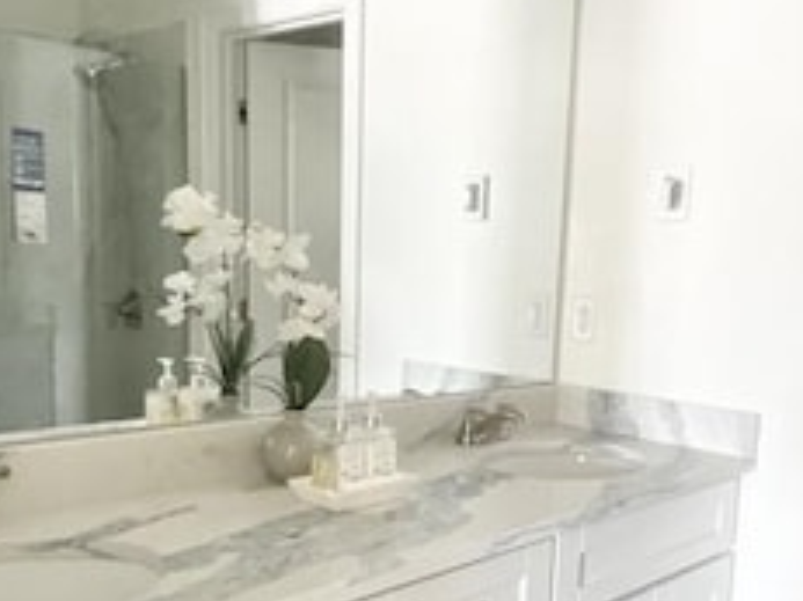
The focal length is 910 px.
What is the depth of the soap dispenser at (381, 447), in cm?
164.0
